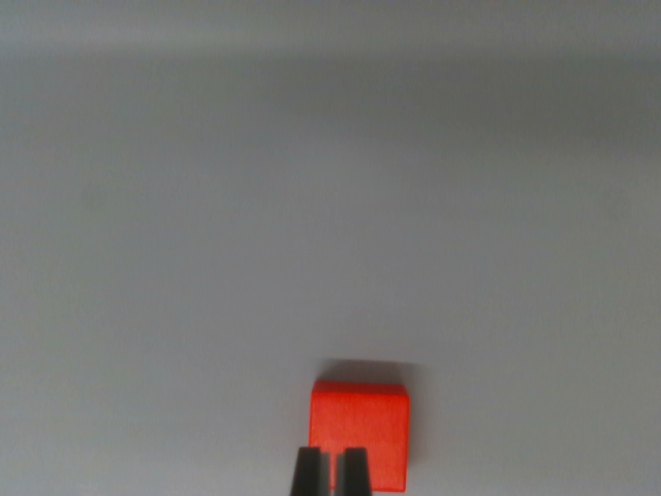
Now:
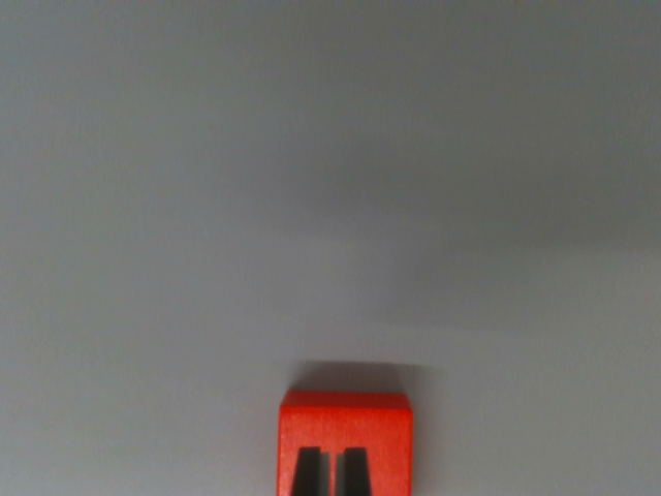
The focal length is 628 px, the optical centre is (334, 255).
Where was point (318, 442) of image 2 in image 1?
[339, 419]
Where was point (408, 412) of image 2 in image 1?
[406, 398]
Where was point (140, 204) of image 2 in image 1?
[208, 238]
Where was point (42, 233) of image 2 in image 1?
[135, 258]
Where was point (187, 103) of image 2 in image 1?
[245, 164]
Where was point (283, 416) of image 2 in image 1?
[314, 399]
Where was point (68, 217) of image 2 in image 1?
[154, 247]
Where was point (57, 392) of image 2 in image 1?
[142, 378]
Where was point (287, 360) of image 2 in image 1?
[316, 358]
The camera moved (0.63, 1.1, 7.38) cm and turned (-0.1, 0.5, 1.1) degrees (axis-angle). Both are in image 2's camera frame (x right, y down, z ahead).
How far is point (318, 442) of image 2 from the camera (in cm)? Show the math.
In image 1: (339, 419)
Lens distortion: small
Corrected for the turn = (339, 419) rotated by (0.1, -0.5, -1.1) degrees = (337, 418)
Disparity in y = 418 - 442 = -24 px
Pixels from centre = 418 - 255 = 163 px
Depth = (focal length * move down - pixels from centre * move ahead) / disparity = (628 * 1.1 - 163 * 7.38) / (-24) = (690.8 - 1202.94) / (-24) = -512.14 / (-24) = 21.3 cm
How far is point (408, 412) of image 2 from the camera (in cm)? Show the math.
In image 1: (406, 398)
Lens distortion: small
Corrected for the turn = (406, 398) rotated by (0.1, -0.5, -1.1) degrees = (403, 395)
Disparity in y = 395 - 412 = -17 px
Pixels from centre = 395 - 255 = 140 px
Depth = (focal length * move down - pixels from centre * move ahead) / disparity = (628 * 1.1 - 140 * 7.38) / (-17) = (690.8 - 1033.2) / (-17) = -342.4 / (-17) = 20.1 cm
